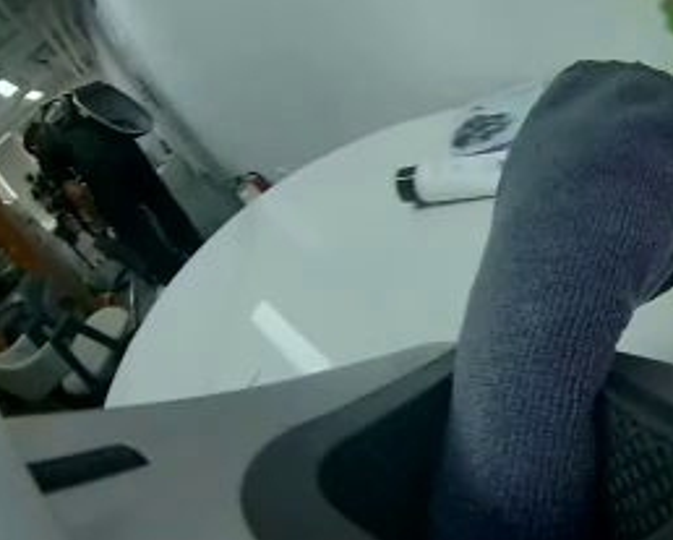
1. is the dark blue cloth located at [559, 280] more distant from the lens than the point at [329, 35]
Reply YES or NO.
NO
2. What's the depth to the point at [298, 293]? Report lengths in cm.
38.7 cm
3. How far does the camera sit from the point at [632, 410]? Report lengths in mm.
64 mm
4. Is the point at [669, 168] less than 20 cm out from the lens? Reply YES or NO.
YES
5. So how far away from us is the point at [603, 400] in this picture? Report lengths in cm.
7.3 cm
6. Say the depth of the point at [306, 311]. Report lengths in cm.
36.2 cm
